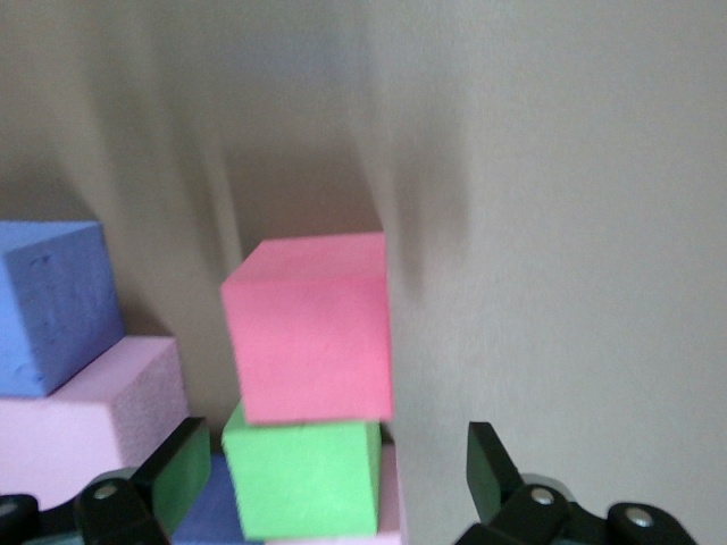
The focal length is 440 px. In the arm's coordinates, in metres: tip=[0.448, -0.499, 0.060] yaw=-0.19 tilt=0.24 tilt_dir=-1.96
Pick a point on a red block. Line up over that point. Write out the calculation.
Red block: pixel (309, 327)
Spot straight below the gripper: (341, 430)
Error right in the image ~ -0.010 m
Error up in the image ~ 0.045 m
Image right, in the arm's axes = (cos(yaw), sin(yaw)) = (cos(-0.19), sin(-0.19)) = (0.982, -0.189)
Image up, in the arm's axes = (-sin(yaw), cos(yaw)) = (0.189, 0.982)
Move = error right * image right + error up * image up = -0.010 * (0.982, -0.189) + 0.045 * (0.189, 0.982) = (-0.001, 0.046) m
Goal = tip + move = (0.448, -0.499) + (-0.001, 0.046) = (0.447, -0.453) m
Distance to move = sqrt((-0.001)**2 + 0.046**2) = 0.046 m
Lined up to begin with (within 0.02 m)? 0.046 >= 0.02, so no
